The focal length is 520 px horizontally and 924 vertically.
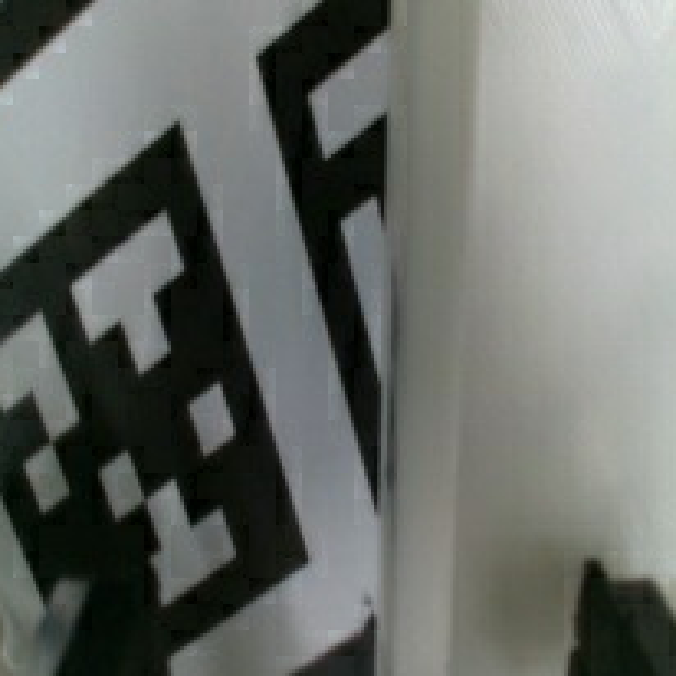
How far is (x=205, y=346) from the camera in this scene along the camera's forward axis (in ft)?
0.288

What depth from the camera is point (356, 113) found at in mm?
80

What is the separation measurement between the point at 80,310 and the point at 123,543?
2.5 cm

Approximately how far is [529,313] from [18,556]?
0.095m

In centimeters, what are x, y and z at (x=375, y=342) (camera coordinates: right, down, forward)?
(0.6, 0.0, 8.7)

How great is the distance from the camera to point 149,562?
0.096 m

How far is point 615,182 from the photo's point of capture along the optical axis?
0.265 feet

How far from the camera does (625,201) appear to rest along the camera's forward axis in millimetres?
81

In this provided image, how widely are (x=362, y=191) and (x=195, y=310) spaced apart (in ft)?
0.099

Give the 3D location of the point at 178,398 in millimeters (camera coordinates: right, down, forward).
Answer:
(-28, 6, 90)

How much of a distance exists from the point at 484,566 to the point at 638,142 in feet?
0.144

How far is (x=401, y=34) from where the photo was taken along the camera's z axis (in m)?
0.078

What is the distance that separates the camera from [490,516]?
8.6 cm

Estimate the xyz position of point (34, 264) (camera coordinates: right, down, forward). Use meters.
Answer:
(-0.050, -0.007, 0.086)

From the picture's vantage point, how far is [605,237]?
0.270 ft

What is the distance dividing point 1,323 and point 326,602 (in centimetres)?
6.3

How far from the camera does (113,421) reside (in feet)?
0.297

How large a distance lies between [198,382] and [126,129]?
0.084 ft
